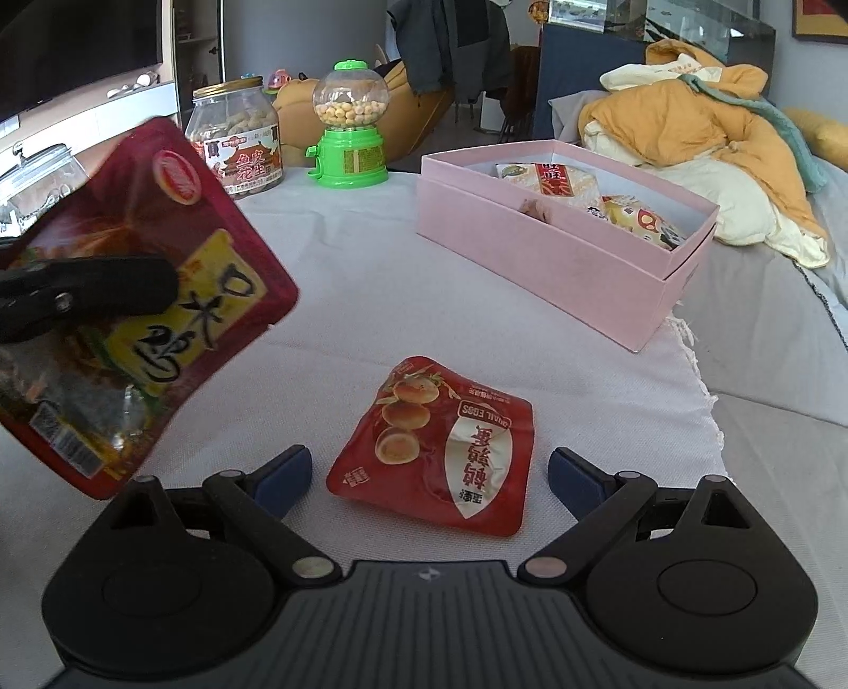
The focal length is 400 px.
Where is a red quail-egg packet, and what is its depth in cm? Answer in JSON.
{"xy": [440, 448], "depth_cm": 13.2}
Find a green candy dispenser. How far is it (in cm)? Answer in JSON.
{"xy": [351, 96], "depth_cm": 34.8}
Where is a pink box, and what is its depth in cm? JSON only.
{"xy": [610, 278], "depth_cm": 20.6}
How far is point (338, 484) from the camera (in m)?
0.124
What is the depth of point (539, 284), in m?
0.248
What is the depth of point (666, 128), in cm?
66.0
